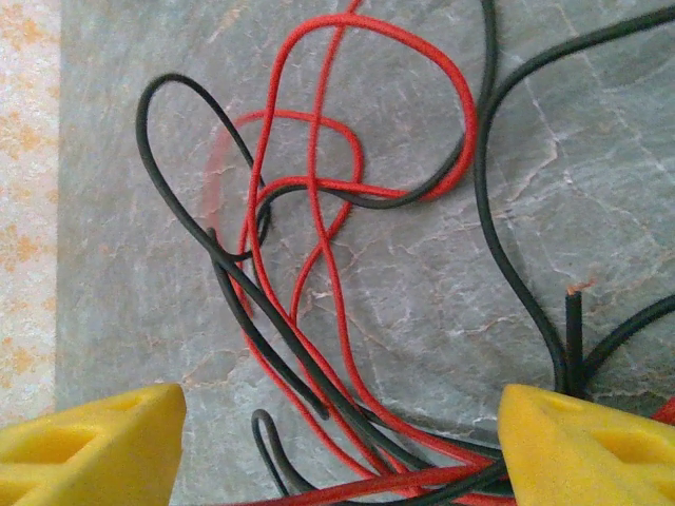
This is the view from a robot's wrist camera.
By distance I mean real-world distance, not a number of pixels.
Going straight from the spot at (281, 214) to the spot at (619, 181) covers 13 centimetres.
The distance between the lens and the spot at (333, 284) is 16 centimetres.
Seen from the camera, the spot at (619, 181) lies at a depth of 10 centimetres.
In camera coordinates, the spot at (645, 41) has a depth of 10 centimetres.
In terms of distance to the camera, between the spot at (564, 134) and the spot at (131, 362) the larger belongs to the spot at (131, 362).
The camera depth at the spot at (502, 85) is 11 centimetres.
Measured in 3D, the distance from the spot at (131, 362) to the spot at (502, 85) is 31 centimetres.
